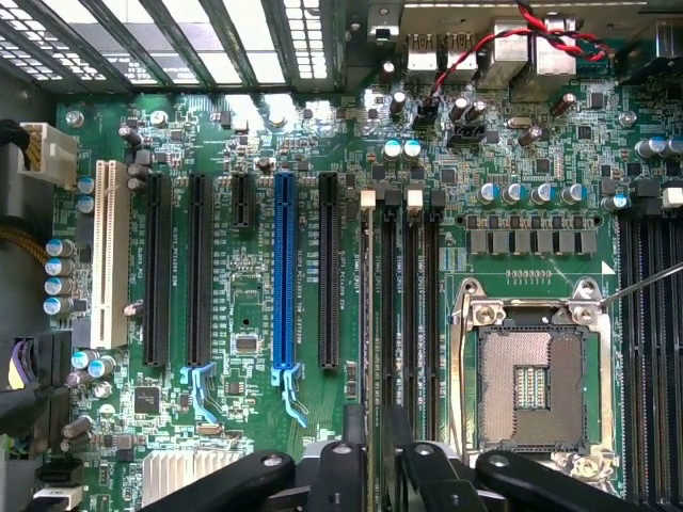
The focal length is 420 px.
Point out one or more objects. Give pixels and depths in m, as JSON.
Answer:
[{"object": "bare processor socket", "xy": [530, 386], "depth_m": 0.197}]

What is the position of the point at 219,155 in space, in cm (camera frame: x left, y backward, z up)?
(5.9, -20.6, 5.2)

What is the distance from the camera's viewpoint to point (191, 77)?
19.4 centimetres

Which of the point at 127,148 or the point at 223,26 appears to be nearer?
the point at 223,26

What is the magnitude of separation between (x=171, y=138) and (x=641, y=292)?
0.240m

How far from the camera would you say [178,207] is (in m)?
0.204

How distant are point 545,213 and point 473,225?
0.118 feet

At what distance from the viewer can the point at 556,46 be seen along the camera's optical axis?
171mm

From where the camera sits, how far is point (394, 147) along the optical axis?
0.196 meters

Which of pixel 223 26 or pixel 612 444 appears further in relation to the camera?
pixel 612 444

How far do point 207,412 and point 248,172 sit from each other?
0.370ft

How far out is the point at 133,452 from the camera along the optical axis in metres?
0.199

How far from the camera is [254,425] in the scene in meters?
0.199

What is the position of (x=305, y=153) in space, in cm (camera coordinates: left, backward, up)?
(1.7, -20.6, 5.3)

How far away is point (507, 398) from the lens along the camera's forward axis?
0.197 metres

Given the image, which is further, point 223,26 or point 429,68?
point 429,68

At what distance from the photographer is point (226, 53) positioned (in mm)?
174

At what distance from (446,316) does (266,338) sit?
3.42 inches
